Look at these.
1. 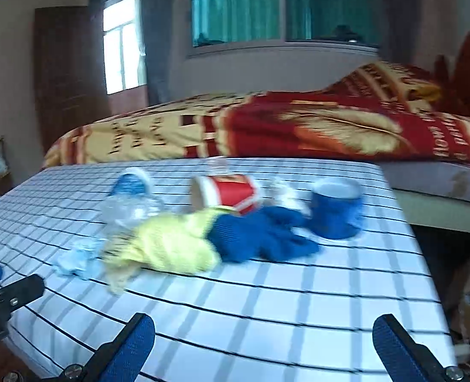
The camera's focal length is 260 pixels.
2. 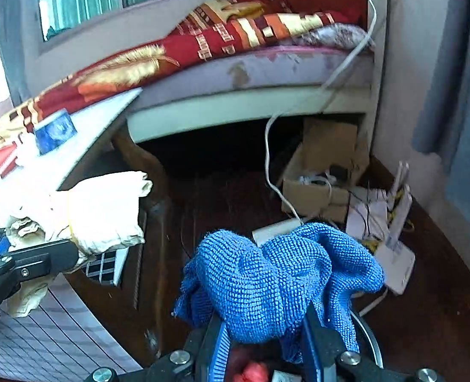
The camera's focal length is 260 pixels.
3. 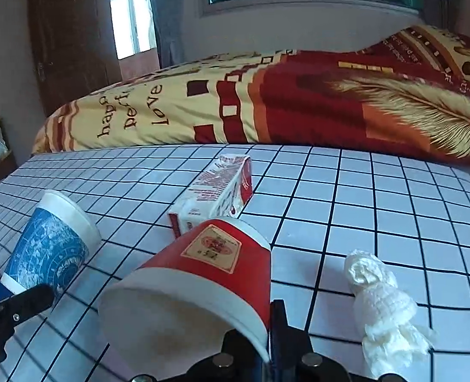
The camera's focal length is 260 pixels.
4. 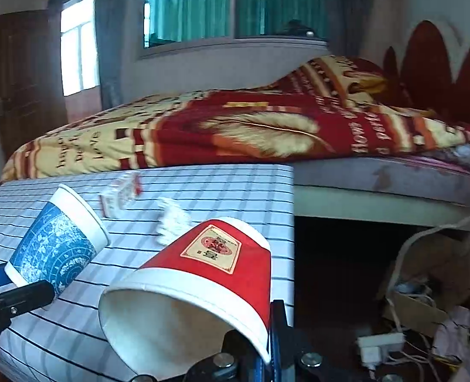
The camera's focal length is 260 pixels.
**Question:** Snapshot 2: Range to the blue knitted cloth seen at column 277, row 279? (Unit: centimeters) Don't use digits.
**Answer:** nine centimetres

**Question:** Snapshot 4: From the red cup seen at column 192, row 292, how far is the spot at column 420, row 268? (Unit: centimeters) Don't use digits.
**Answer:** ninety-eight centimetres

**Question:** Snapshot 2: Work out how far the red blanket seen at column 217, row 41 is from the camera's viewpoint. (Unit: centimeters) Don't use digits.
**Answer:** sixty-three centimetres

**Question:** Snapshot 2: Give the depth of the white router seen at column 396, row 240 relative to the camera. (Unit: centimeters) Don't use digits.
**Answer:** fifty-nine centimetres

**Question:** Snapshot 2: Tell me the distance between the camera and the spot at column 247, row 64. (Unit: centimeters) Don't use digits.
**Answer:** sixty-seven centimetres

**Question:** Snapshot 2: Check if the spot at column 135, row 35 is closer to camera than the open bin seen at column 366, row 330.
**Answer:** no

